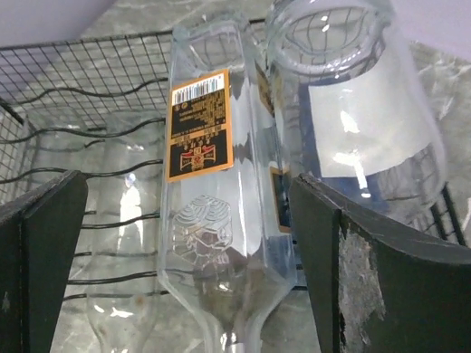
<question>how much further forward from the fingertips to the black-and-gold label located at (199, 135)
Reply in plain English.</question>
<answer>0.073 metres ahead.</answer>
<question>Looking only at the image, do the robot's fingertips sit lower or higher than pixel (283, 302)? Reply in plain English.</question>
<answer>The robot's fingertips are higher in the image.</answer>
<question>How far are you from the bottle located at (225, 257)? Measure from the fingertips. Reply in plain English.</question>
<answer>0.071 metres away.</answer>
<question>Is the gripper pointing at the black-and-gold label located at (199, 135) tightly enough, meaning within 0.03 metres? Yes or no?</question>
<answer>no</answer>
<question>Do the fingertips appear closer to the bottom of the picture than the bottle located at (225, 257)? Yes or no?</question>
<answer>No.</answer>
